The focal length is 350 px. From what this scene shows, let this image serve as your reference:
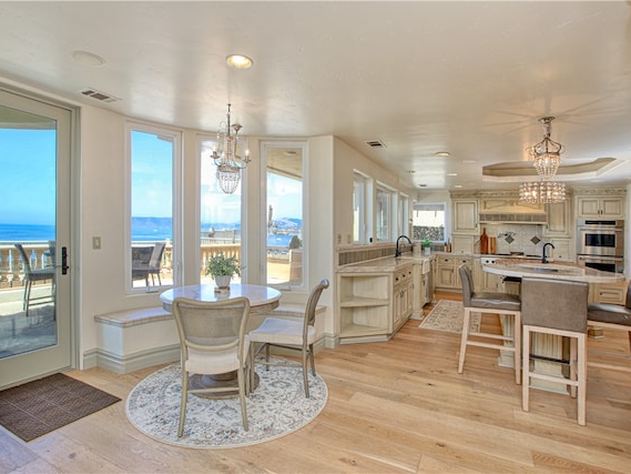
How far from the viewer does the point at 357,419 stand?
8.02 ft

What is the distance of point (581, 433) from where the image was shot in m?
2.36

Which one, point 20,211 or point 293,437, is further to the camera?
point 20,211

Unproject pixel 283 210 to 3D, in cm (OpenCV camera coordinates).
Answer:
(-39, -32, 415)

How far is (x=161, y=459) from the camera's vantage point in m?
1.95

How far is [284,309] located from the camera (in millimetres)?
3731

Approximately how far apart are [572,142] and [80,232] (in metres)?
5.31

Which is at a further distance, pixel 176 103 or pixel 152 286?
pixel 152 286

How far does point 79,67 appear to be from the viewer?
2289mm

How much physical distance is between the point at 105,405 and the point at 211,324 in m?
1.15

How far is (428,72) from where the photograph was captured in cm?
235

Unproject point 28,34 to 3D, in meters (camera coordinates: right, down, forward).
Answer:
(-1.62, -1.14, 1.90)

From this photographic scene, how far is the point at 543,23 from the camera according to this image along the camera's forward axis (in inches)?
70.4

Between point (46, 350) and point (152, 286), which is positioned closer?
point (46, 350)

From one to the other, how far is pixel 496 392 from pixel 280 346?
2052 mm

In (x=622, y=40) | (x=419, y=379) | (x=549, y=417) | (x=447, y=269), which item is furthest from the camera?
(x=447, y=269)

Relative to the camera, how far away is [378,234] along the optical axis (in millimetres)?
6139

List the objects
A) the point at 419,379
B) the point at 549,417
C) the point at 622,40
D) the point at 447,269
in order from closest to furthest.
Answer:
the point at 622,40, the point at 549,417, the point at 419,379, the point at 447,269

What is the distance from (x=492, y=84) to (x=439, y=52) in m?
0.69

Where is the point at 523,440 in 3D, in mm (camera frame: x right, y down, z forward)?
(1327, 1295, 2256)

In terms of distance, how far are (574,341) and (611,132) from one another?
2335 mm

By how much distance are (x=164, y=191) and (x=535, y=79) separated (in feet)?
11.2

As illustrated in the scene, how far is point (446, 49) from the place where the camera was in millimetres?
2042
